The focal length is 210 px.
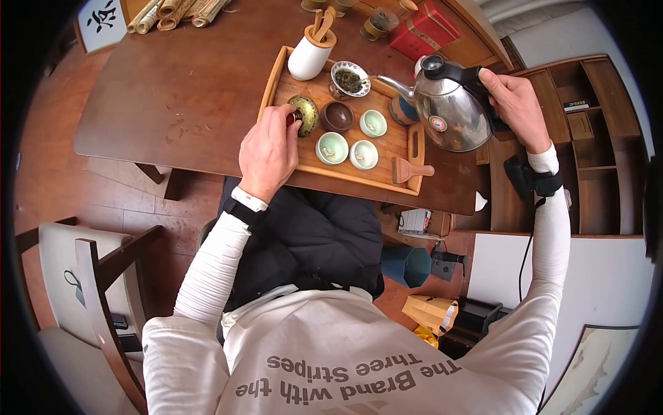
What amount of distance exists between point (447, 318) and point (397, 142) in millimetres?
1369

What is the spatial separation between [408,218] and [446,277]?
917mm

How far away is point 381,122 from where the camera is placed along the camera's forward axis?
0.416 metres

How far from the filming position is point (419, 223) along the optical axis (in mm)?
915

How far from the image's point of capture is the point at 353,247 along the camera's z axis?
499mm

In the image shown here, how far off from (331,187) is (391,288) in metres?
1.077

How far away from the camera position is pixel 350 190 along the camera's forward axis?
0.422 metres

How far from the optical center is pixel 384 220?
40.28 inches

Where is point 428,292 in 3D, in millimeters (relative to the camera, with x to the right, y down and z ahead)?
(719, 637, 1450)

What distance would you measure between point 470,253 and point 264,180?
200.4 cm

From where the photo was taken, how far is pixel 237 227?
0.273 m

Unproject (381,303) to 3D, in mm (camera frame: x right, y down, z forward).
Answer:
(283, 586, 1222)

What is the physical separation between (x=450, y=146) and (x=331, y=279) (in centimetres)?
37.5

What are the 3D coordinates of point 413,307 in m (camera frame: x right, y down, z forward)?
(0.530, 0.669, 1.278)

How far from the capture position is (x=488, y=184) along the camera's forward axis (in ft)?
4.332

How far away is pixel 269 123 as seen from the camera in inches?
9.92

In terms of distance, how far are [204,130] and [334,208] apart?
376mm

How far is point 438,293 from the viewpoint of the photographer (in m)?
1.487
